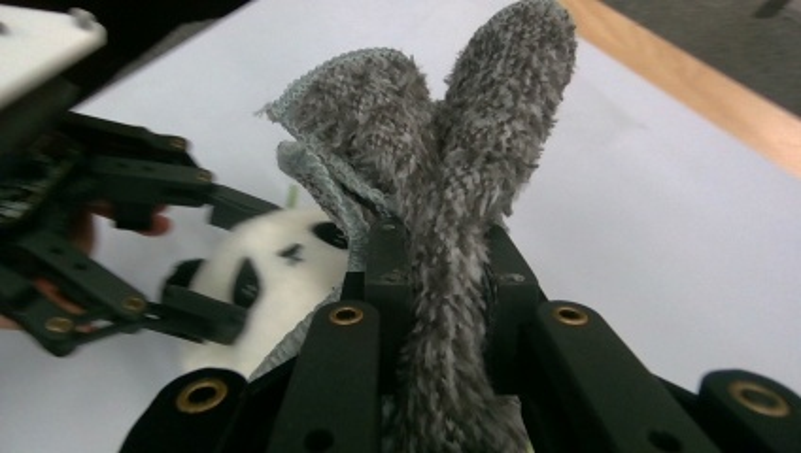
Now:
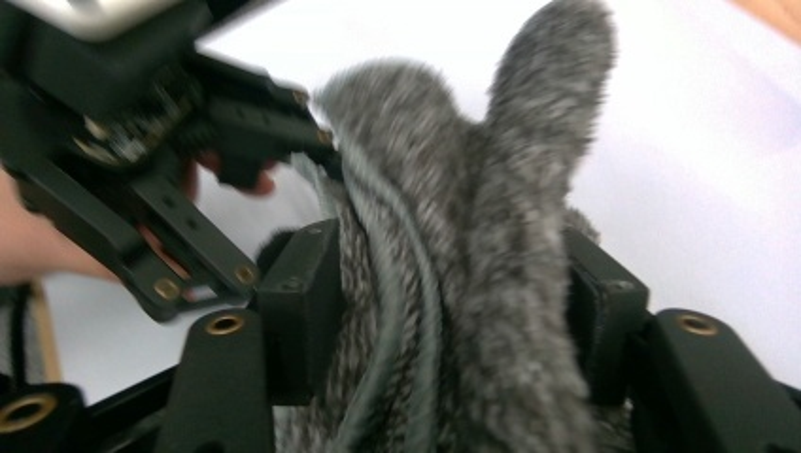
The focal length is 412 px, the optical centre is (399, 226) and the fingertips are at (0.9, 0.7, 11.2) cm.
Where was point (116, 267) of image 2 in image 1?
[12, 313]
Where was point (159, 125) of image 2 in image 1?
[41, 184]
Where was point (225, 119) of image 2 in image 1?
[108, 171]
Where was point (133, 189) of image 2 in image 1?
[19, 244]
